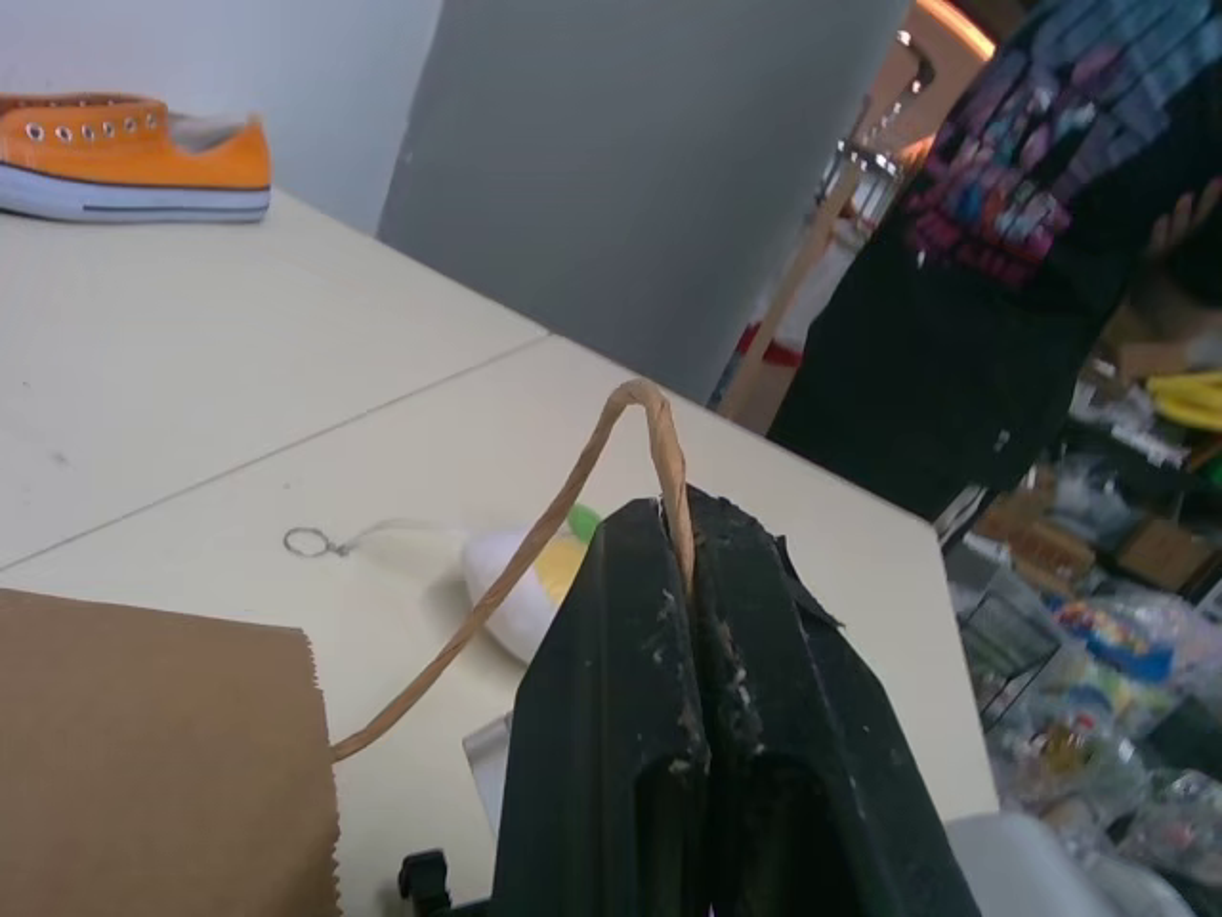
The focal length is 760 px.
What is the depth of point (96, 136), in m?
0.477
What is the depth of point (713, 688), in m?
0.063
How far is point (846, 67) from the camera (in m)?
0.885
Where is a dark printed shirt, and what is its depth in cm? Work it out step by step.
Location: (1030, 247)
Edges: (918, 164), (1116, 307)
Size in the image = √((1116 − 918)² + (307 − 164)²) = 244 px
True size ≈ 27.4 cm
Depth = focal length × true size ÷ size in the image = 760 × 27.4 ÷ 244 = 85.3 cm
